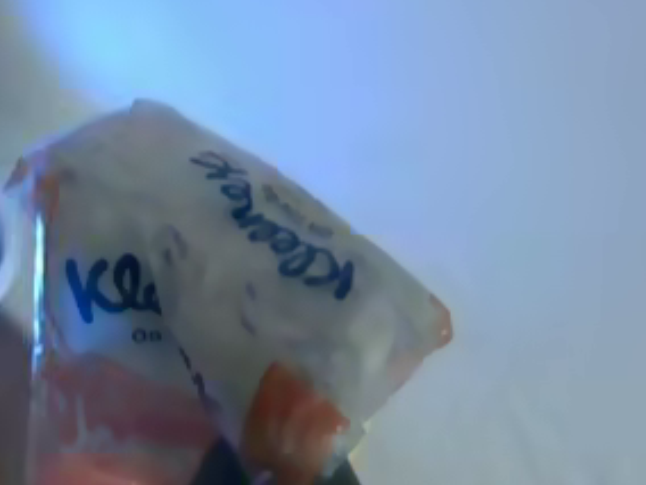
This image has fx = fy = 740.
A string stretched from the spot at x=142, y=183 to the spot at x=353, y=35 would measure 12 cm.
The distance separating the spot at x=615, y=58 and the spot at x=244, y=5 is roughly 10 cm.
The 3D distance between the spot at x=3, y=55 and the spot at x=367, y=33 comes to 13 cm.
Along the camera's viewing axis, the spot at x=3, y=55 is 24 cm out.
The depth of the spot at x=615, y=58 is 20 cm.
